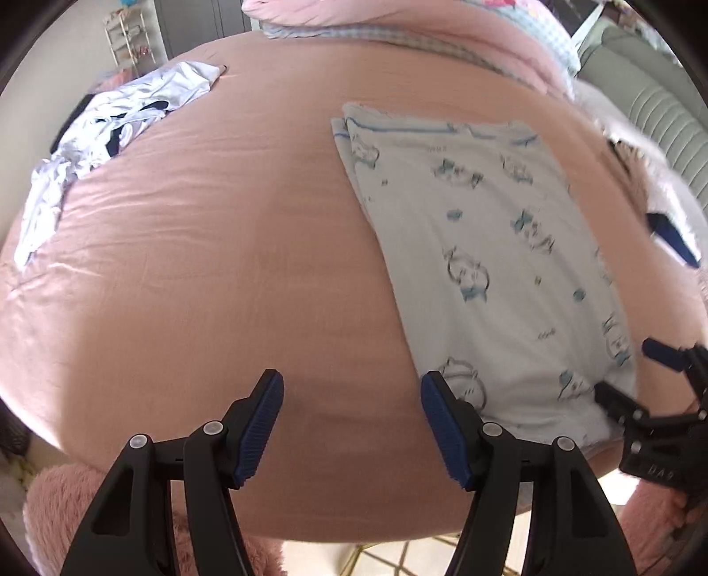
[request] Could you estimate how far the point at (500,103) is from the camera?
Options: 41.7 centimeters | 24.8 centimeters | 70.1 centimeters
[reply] 24.8 centimeters
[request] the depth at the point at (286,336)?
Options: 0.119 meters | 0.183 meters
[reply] 0.119 meters
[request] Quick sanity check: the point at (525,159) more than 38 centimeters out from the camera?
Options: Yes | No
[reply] No
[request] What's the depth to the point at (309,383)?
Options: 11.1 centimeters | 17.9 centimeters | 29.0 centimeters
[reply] 11.1 centimeters
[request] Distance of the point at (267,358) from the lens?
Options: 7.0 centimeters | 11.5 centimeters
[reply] 11.5 centimeters
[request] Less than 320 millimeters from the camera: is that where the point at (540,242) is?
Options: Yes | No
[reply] Yes
